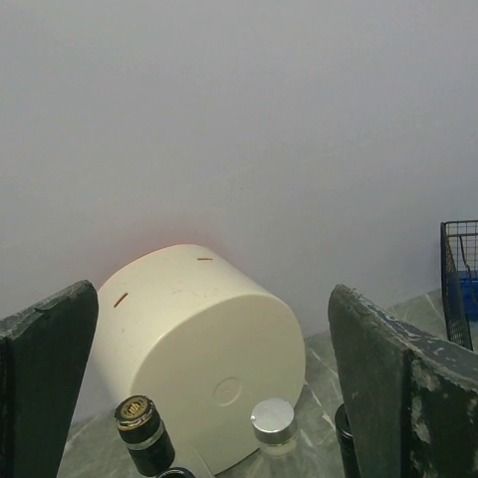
Question: Looking at the gripper, is the silver cap near column 274, row 420 off to its left or its right?
Answer: right

Question: How far must the jaws travel forward to reach the level of the silver cap near column 274, row 420? Report lengths in meters.
Answer: 0.016 meters

